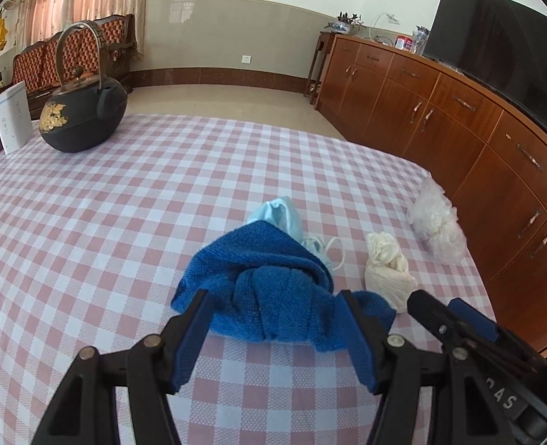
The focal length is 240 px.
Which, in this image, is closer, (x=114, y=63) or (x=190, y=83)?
(x=114, y=63)

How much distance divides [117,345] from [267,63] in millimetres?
2556

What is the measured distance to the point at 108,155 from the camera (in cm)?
24.6

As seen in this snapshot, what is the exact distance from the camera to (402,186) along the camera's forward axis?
313 mm

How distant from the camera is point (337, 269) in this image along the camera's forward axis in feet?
0.610

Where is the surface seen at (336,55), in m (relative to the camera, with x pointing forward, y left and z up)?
(1.525, -0.512, 1.359)

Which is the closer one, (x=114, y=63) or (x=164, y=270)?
(x=164, y=270)

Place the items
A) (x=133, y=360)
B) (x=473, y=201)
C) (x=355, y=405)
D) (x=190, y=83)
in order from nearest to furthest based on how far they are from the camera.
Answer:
(x=133, y=360) → (x=355, y=405) → (x=473, y=201) → (x=190, y=83)

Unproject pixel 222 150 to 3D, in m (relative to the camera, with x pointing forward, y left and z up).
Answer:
(0.286, 0.064, 0.091)

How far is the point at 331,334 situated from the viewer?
11.4 centimetres

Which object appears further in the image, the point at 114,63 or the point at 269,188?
the point at 114,63

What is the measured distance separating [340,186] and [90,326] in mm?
281

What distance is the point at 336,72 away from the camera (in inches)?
61.69

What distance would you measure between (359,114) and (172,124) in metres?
1.414

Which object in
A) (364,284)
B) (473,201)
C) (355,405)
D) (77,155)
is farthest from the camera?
(473,201)

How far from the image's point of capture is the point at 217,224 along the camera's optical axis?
0.650 feet

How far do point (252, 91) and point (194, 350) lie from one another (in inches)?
94.15

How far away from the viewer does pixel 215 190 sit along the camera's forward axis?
0.229m

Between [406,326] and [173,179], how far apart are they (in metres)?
0.258

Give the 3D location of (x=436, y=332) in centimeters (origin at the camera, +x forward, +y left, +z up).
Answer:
(10.2, -9.4, -6.2)

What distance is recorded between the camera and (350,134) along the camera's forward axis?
1.523 meters

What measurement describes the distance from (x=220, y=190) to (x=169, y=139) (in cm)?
13.7

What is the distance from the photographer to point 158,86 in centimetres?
192.0
